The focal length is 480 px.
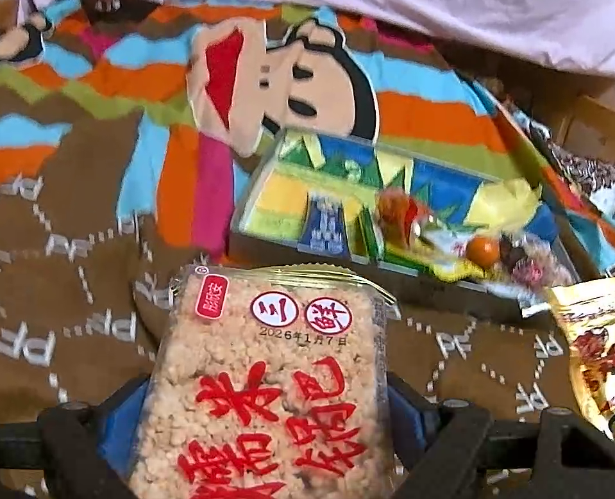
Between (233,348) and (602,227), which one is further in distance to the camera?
(602,227)

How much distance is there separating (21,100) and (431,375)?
482 millimetres

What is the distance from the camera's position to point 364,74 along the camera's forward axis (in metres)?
0.703

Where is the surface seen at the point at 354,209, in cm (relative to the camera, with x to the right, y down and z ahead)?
(5.1, -4.4, 52.0)

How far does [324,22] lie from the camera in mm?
738

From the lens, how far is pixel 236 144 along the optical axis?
1.729 feet

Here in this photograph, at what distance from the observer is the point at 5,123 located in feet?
1.269

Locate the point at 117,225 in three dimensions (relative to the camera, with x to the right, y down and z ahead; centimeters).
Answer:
(-14.8, -2.0, 35.2)

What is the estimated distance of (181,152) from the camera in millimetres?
492

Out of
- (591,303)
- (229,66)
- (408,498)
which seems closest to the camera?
(408,498)

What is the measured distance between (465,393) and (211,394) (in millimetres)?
244

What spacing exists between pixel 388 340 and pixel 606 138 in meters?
0.711

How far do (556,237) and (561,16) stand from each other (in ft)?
1.727

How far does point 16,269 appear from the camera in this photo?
246 millimetres

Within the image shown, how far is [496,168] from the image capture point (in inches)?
26.14

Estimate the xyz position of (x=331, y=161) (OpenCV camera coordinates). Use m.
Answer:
(0.031, -0.111, 0.591)

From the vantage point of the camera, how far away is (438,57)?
0.785 m

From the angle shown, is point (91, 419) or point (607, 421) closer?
point (91, 419)

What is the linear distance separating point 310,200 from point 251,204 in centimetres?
6.9

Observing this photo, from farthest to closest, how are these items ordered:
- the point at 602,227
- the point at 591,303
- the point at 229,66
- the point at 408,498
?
the point at 229,66 > the point at 602,227 > the point at 591,303 > the point at 408,498

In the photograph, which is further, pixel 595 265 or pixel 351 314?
pixel 595 265

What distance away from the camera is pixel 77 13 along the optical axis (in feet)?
2.318

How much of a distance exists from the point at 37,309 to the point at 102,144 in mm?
216
